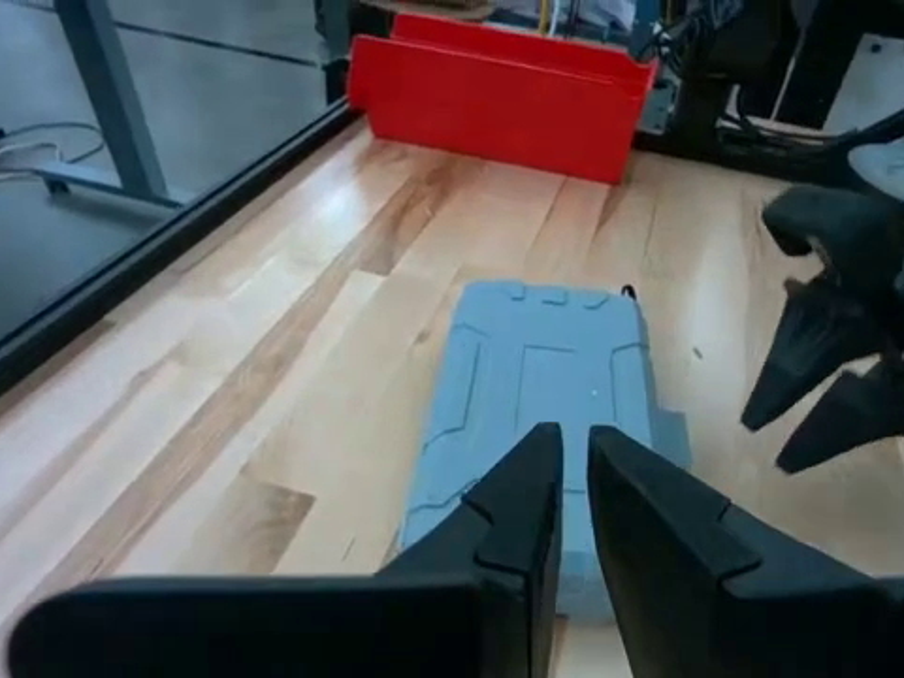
<question>How far does the case located at x=535, y=407 sit from the gripper fingertips?</question>
<answer>201 millimetres</answer>
